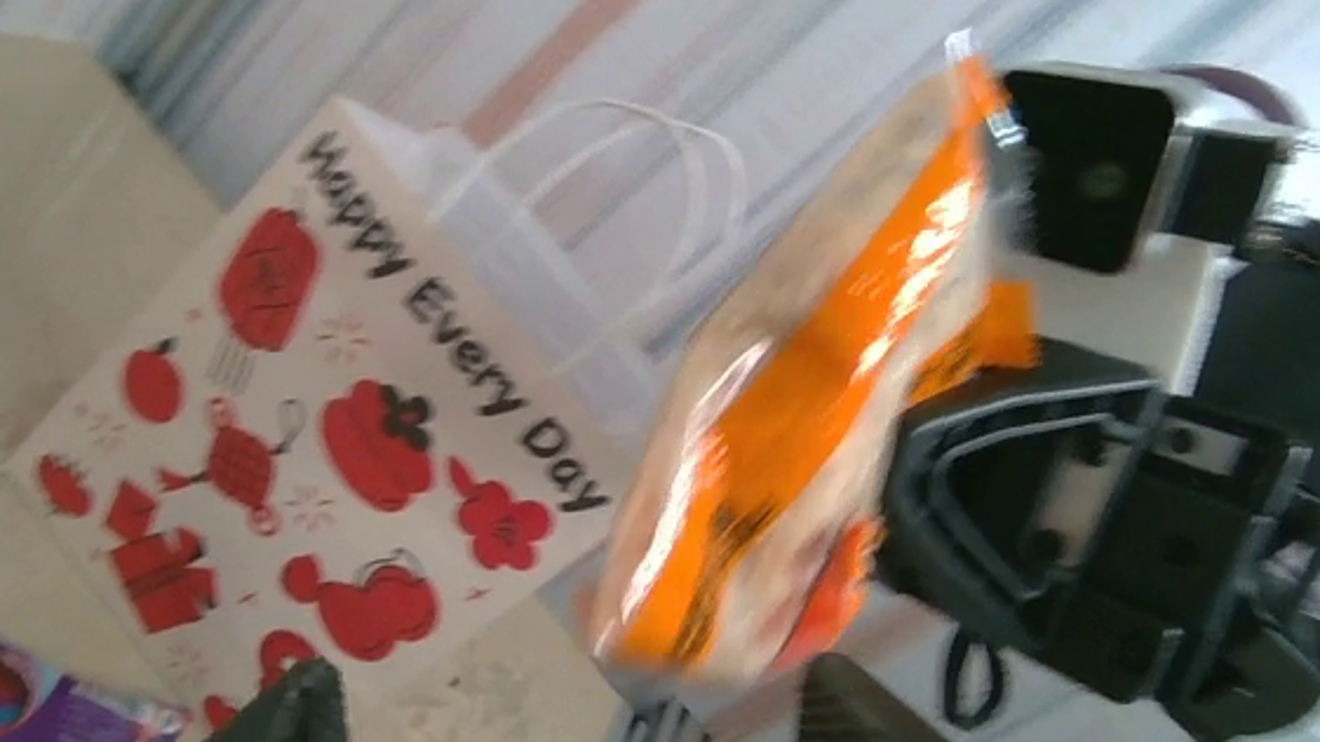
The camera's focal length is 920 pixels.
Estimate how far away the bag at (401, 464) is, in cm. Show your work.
Real size ≈ 20.5 cm
Endpoints: (224, 219), (506, 609)
Size in pixels = √((506 - 224)² + (609 - 219)²) = 481 px
Distance = focal length × real size / size in pixels = 920 × 20.5 / 481 = 39.2 cm
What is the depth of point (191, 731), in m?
0.447
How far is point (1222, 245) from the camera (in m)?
0.198
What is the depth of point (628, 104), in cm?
70.6
